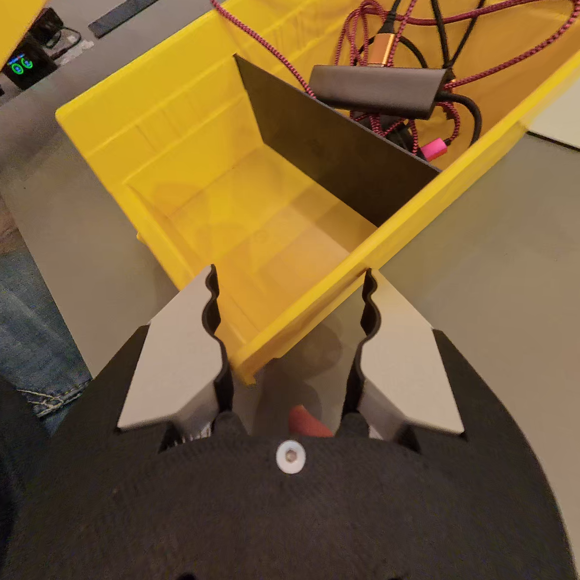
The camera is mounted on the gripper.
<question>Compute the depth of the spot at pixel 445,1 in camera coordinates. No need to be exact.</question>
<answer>18 cm.</answer>
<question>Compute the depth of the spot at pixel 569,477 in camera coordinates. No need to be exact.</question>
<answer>13 cm.</answer>
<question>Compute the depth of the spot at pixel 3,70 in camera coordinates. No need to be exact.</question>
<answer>40 cm.</answer>
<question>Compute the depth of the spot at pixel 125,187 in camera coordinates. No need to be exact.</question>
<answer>20 cm.</answer>
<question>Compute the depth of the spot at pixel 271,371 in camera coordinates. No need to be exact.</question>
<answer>18 cm.</answer>
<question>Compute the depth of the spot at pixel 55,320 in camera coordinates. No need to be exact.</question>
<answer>26 cm.</answer>
